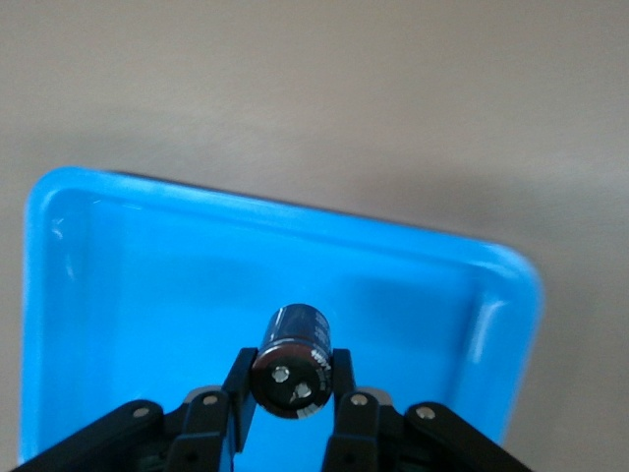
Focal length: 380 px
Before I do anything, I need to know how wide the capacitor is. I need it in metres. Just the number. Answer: 0.028
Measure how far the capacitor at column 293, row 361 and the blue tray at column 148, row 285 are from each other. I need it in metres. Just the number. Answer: 0.188
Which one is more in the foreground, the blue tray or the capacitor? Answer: capacitor
